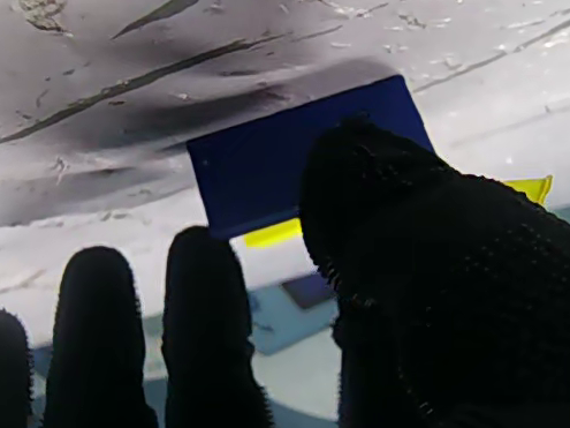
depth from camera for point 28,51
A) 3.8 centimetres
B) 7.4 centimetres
B
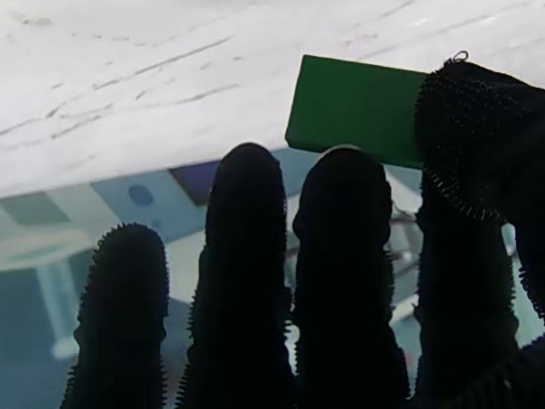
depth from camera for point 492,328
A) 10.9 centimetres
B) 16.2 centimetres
A
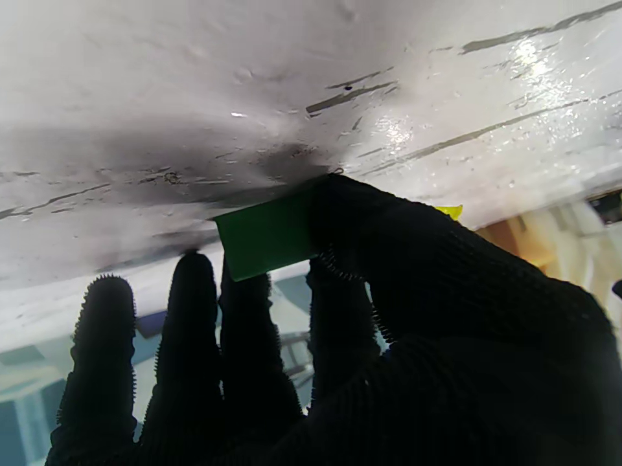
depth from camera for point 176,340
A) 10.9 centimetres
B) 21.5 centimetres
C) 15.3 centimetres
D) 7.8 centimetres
A
